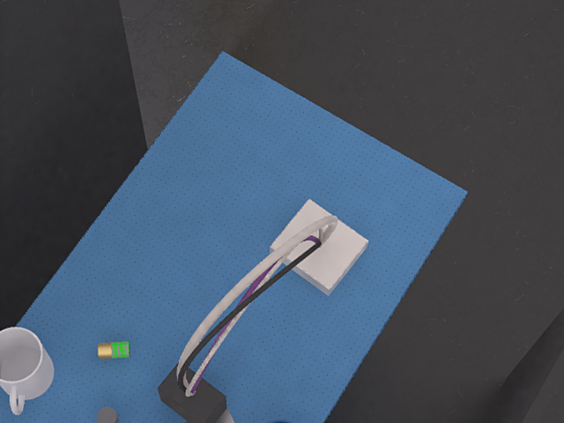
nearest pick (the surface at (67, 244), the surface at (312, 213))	surface at (312, 213)
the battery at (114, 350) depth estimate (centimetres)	193
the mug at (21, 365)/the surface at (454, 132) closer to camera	mug at (21, 365)
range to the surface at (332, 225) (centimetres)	191
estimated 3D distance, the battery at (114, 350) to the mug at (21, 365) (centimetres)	16
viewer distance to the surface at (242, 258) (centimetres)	202
